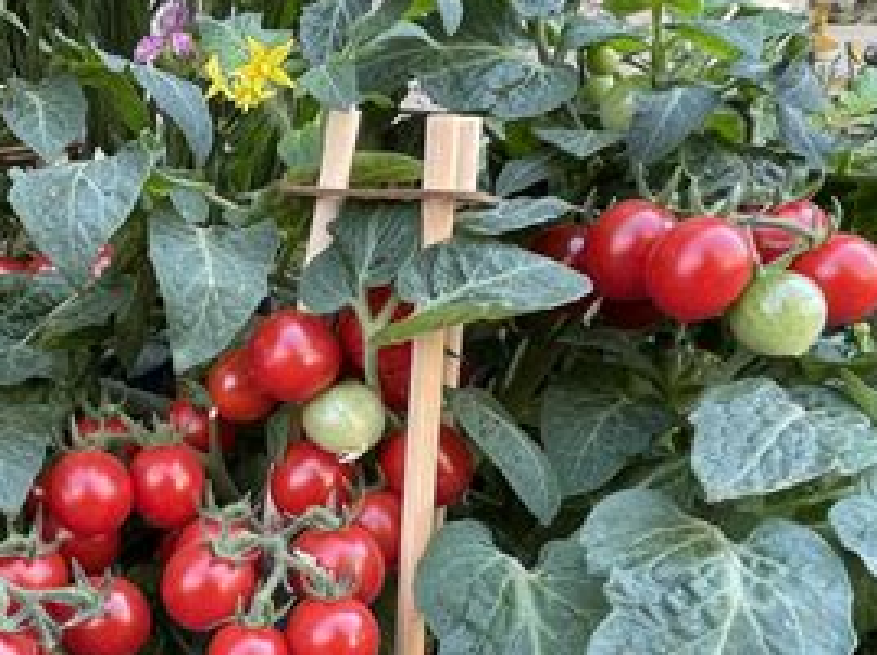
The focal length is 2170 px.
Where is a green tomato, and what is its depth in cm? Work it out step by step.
Pixel: (780, 314)
Opposite edges: (731, 327), (826, 301)
Size in pixels = √((826 − 731)² + (327 − 301)²) = 98 px
True size ≈ 2.7 cm
Depth = focal length × true size / size in pixels = 2170 × 2.7 / 98 = 59.8 cm
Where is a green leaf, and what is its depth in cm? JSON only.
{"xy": [709, 643], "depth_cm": 57.1}
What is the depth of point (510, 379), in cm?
70.7
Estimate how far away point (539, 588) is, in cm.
61.3
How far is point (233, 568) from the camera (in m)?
0.603
